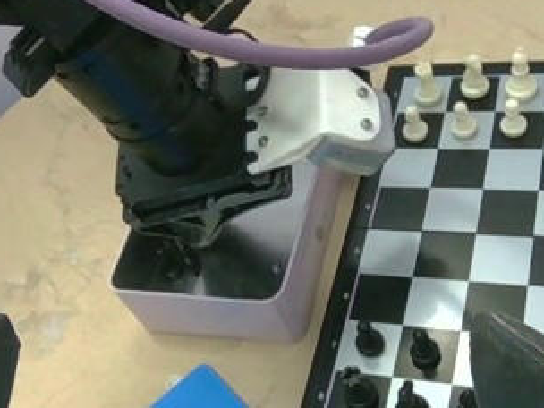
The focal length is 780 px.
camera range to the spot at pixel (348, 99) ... 38.5 cm
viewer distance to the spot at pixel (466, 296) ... 43.0 cm
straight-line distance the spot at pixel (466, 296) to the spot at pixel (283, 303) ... 10.1 cm
